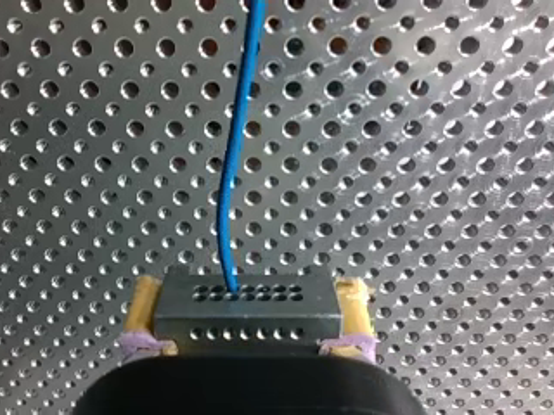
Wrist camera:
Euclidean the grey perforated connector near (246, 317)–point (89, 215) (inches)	8.1
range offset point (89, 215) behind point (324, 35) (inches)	1.7
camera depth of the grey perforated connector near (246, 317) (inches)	4.2
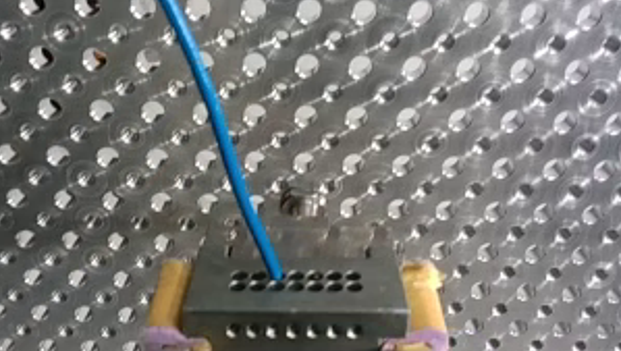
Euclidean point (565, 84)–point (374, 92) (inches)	2.8
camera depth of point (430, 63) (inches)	9.2
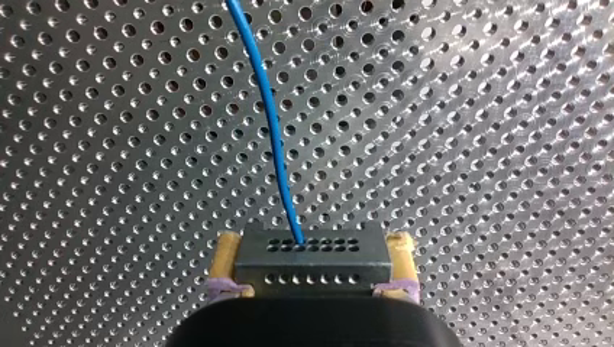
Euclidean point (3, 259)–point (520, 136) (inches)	17.7
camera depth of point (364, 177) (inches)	13.5
